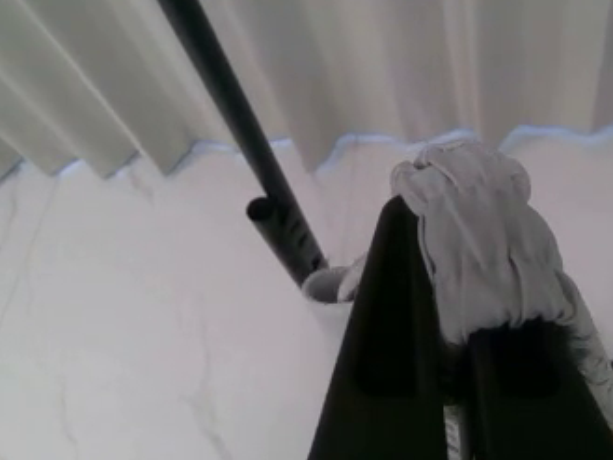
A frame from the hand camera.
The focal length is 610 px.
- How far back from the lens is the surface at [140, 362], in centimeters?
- 136 cm
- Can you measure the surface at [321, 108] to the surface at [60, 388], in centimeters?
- 84 cm
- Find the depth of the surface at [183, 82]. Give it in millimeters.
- 1406 mm
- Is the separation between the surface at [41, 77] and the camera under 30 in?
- no
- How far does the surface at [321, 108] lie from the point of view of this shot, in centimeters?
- 140 cm
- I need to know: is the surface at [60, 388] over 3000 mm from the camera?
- no
